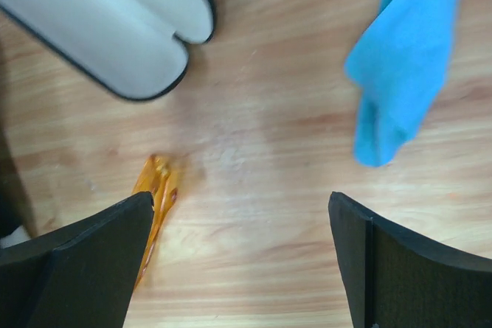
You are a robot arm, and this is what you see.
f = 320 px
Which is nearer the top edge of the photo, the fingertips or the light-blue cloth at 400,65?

The light-blue cloth at 400,65 is nearer the top of the photo than the fingertips.

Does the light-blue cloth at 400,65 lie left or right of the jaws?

Right, I think.

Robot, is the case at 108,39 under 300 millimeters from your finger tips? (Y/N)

Y

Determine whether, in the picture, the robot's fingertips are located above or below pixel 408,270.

In the picture, the robot's fingertips are above pixel 408,270.

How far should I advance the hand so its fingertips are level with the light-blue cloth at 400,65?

Roughly 7.7 centimeters.

